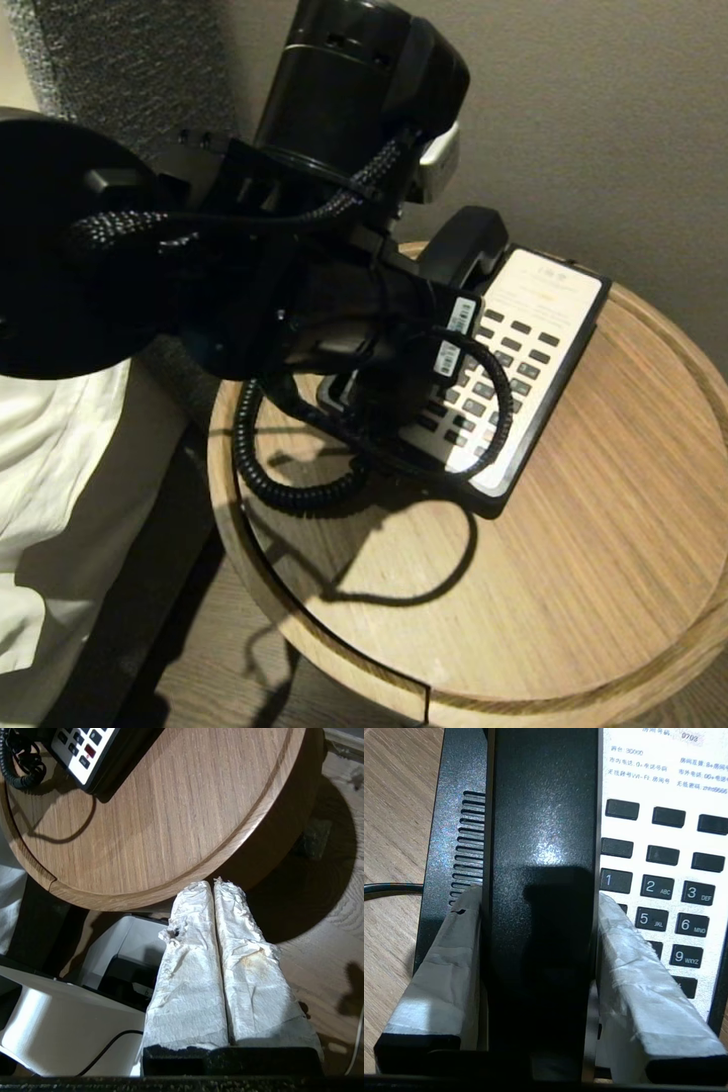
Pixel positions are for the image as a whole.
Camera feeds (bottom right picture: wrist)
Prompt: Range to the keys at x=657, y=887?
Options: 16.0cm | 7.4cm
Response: 16.0cm

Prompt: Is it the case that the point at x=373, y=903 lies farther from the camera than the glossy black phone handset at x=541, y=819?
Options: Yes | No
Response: Yes

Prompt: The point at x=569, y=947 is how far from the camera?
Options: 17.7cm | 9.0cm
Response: 9.0cm

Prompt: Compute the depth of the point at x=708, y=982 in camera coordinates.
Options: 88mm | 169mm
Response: 169mm

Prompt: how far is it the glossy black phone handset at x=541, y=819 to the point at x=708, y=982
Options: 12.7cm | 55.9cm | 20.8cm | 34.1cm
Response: 12.7cm

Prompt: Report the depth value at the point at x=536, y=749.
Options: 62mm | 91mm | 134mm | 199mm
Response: 91mm

